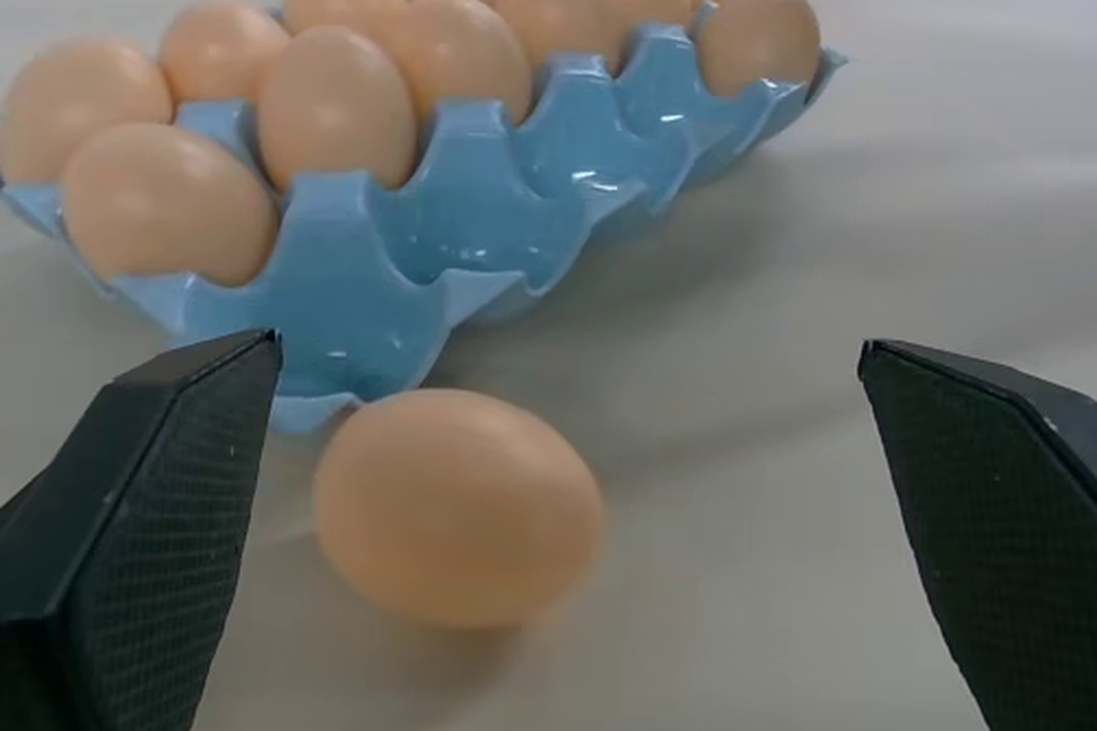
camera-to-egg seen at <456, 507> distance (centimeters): 13.0
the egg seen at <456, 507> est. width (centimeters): 4.6
